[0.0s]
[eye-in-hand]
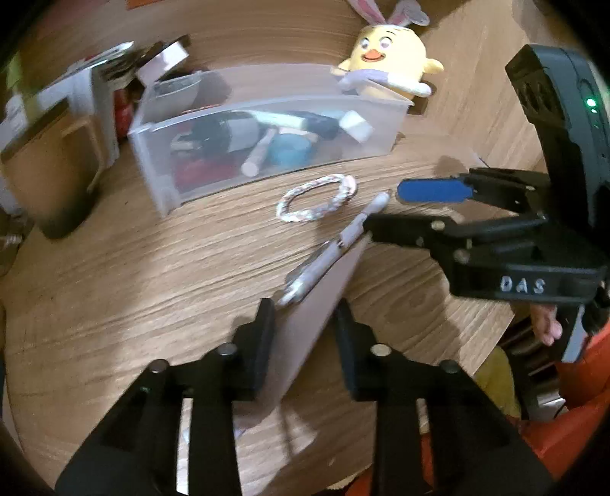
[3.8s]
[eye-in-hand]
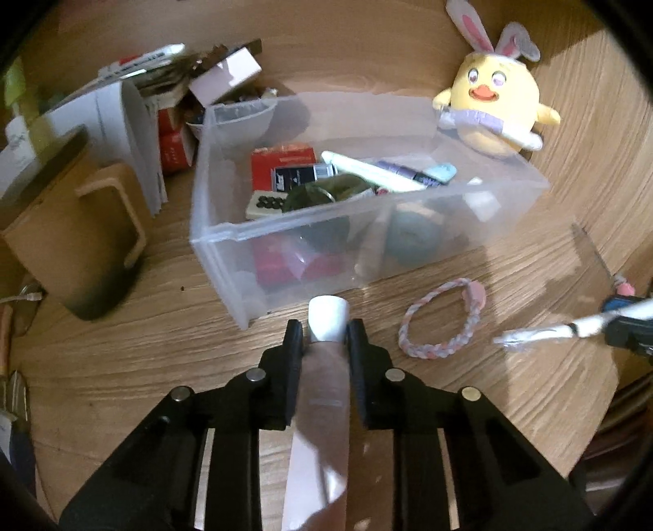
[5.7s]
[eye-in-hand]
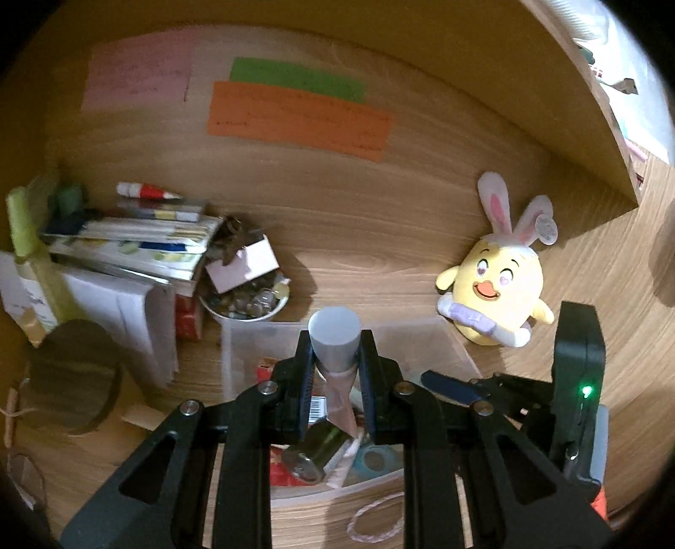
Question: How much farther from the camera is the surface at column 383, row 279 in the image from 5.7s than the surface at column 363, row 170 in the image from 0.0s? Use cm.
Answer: 19.8 cm.

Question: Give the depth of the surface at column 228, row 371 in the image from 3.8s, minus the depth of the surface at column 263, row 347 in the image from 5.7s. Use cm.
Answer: -12.5 cm.

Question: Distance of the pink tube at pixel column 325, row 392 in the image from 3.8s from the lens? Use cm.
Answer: 9.1 cm.

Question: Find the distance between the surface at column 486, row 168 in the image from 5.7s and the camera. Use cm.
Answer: 33.4 cm.

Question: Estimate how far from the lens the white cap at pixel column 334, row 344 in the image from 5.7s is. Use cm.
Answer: 10.6 cm.

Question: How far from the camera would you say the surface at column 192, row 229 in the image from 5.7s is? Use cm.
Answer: 20.7 cm.

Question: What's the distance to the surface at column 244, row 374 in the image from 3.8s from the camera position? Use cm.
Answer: 7.7 cm.

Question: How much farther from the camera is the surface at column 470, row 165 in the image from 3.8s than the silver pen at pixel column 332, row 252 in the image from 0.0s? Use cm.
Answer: 8.1 cm.

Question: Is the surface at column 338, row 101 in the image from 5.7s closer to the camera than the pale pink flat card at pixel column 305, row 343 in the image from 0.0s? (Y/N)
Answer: N.

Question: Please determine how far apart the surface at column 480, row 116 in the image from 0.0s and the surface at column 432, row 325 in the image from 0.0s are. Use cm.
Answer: 39.1 cm.

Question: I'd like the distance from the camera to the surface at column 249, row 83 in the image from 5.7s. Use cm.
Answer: 20.4 cm.

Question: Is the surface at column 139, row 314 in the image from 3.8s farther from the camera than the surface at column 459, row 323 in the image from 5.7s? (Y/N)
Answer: N.

